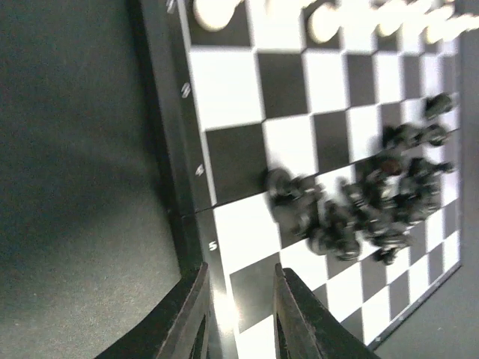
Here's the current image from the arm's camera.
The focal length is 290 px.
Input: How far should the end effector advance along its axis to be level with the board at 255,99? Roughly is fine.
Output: Along the gripper's pointing direction, the board at 255,99 lies ahead of the fingertips by 0.06 meters.
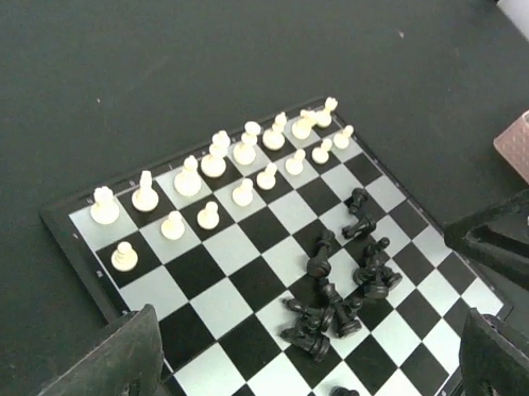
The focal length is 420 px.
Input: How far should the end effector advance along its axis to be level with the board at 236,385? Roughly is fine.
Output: Along the gripper's pointing direction, the board at 236,385 lies ahead of the fingertips by 0.11 meters.
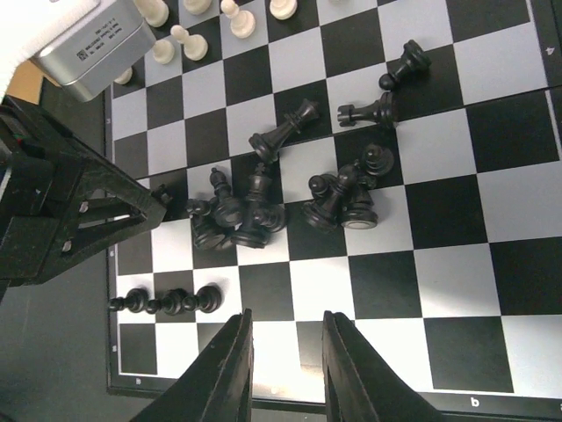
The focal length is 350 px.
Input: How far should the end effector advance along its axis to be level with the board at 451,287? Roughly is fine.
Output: Along the gripper's pointing direction, the board at 451,287 lies ahead of the fingertips by 0.05 meters.
